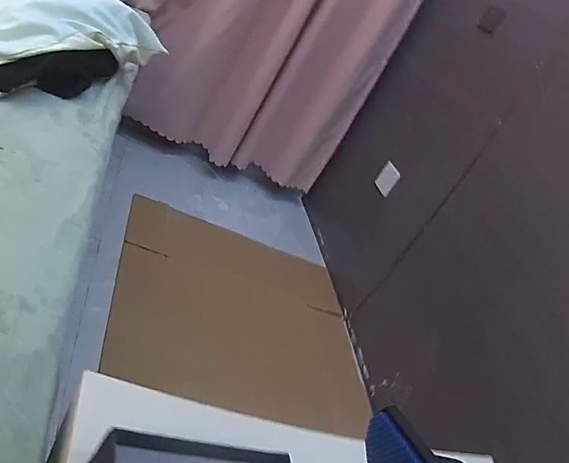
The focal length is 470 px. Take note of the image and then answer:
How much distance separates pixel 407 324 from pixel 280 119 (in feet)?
2.87

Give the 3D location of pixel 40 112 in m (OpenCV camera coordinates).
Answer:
(-0.306, -0.162, 0.533)

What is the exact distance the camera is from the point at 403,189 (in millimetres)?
1393

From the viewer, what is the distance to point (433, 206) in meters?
1.26

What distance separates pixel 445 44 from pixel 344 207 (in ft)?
2.23

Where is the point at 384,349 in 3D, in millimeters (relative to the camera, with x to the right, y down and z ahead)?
(278, 309, 1217)

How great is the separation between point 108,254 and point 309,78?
3.126 ft

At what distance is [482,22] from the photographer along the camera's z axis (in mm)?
1268

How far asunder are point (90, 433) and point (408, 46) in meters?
1.69

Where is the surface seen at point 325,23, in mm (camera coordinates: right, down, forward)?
(165, -700, 1482)

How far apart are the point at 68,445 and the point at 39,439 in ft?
0.07

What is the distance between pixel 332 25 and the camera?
1.49m

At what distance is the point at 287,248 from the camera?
62.21 inches

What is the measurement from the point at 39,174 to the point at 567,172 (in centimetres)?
99.3

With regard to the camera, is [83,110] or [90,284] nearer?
[83,110]

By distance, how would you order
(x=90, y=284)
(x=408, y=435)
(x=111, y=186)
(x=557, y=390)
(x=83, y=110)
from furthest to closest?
1. (x=111, y=186)
2. (x=90, y=284)
3. (x=557, y=390)
4. (x=83, y=110)
5. (x=408, y=435)

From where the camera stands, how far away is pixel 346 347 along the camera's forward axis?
4.301 ft

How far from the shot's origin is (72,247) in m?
0.39

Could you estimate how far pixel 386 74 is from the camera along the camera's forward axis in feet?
5.54

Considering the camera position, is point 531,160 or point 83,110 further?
point 531,160

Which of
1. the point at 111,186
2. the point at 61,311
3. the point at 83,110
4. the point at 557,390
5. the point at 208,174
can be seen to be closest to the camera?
the point at 61,311

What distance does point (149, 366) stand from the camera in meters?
0.88

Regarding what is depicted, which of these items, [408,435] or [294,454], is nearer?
[408,435]
